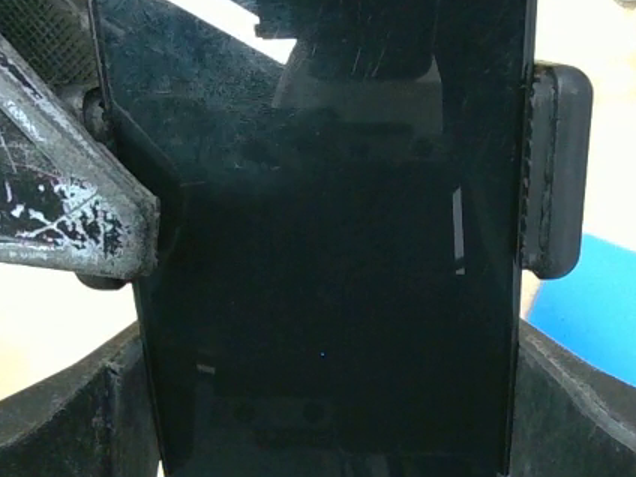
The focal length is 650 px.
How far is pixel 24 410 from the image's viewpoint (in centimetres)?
9.2

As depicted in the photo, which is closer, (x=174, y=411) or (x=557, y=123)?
(x=557, y=123)

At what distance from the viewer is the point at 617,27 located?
1.119 feet

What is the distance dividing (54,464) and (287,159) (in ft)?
0.190

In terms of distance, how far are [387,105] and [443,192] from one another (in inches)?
0.69

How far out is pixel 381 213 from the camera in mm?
113

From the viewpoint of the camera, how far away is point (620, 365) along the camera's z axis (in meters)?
0.311

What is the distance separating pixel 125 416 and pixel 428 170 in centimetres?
6.7

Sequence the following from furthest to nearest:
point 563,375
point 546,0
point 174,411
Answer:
point 546,0
point 174,411
point 563,375

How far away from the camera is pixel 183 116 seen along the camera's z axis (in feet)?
0.359

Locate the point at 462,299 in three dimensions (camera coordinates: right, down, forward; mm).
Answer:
(26, 11, 118)

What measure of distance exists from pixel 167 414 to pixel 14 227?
48 mm

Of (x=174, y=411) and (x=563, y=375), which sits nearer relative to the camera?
(x=563, y=375)

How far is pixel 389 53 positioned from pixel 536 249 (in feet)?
0.138

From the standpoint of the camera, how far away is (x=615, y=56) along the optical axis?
33.9cm

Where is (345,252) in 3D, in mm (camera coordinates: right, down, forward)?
(5, 3, 116)

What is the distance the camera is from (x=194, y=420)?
0.127 metres

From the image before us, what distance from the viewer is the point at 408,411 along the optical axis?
125 millimetres

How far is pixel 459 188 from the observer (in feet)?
0.366

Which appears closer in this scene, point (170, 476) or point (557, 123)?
point (557, 123)

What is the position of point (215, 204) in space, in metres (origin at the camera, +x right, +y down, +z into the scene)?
(-0.018, -0.006, 0.114)

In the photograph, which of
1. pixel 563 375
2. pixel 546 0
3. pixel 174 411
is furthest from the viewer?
pixel 546 0

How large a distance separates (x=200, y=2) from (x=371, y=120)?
0.033 metres
